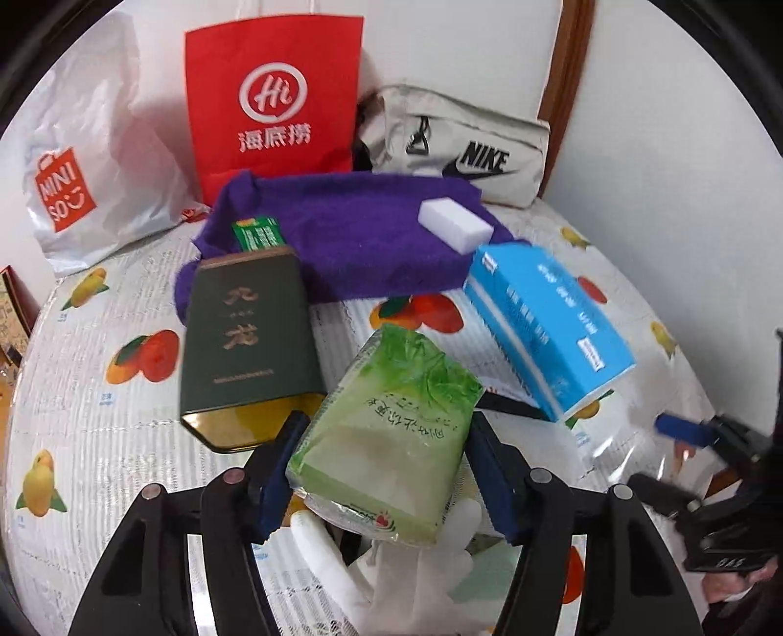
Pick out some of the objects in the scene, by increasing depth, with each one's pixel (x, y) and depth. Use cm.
- green packet: [380, 457]; 8.5 cm
- blue box: [557, 340]; 18.7 cm
- green packet: [263, 232]; 29.8 cm
- white sponge: [459, 228]; 30.6 cm
- purple towel: [356, 235]; 32.0 cm
- white Nike bag: [418, 130]; 35.7 cm

